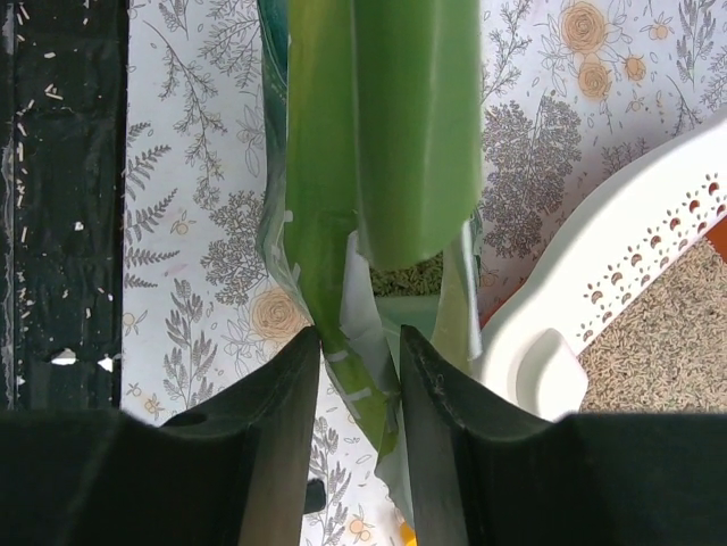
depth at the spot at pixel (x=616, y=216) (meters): 0.244
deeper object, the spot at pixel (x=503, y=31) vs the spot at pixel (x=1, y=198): spot at pixel (x=503, y=31)
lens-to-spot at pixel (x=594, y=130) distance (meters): 0.359
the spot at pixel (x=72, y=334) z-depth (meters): 0.306
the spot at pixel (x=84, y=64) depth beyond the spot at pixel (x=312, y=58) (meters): 0.185
